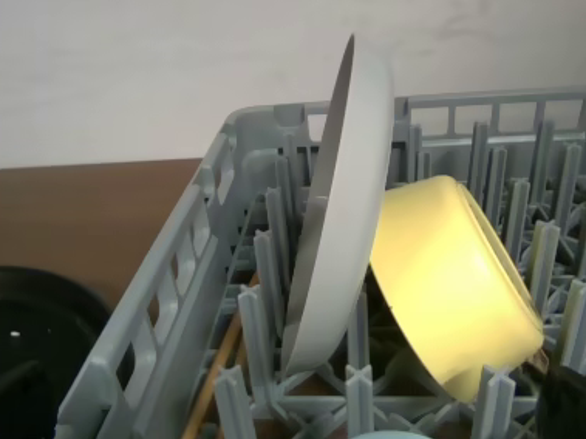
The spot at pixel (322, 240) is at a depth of 197 mm.
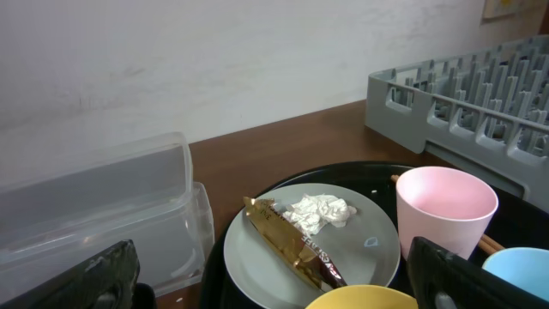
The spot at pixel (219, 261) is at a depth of 302 mm.
